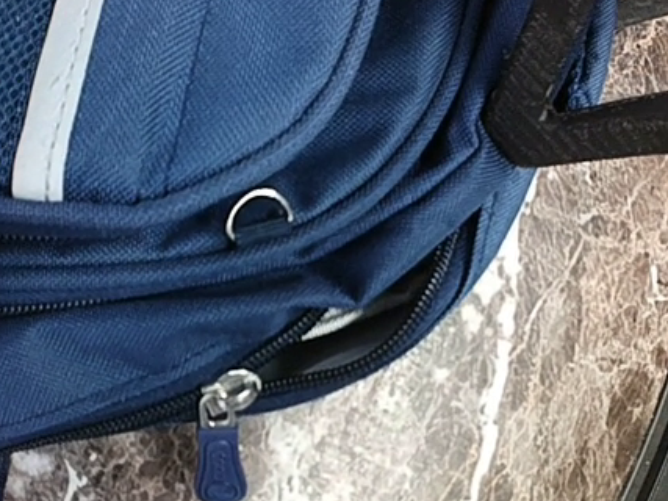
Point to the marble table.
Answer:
(565, 378)

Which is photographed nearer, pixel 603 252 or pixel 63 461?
pixel 63 461

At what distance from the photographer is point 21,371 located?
0.09 metres

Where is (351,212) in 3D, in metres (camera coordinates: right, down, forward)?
(0.003, -0.007, 0.102)

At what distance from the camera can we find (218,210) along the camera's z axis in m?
0.09

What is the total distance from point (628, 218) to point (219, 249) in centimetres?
16.6

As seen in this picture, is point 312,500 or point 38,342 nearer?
point 38,342

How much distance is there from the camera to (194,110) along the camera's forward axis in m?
0.08

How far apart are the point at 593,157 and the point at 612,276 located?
0.326 ft

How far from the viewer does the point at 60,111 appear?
69mm

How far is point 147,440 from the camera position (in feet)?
0.44

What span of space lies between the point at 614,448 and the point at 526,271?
7.9 cm

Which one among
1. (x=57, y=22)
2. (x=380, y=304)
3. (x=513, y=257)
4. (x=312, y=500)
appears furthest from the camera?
(x=513, y=257)

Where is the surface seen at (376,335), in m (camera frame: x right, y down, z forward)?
(0.009, 0.019, 0.119)

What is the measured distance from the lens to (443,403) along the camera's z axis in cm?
15.9

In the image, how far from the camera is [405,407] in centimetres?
15.5

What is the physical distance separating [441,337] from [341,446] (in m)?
0.04

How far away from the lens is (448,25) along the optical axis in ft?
0.34
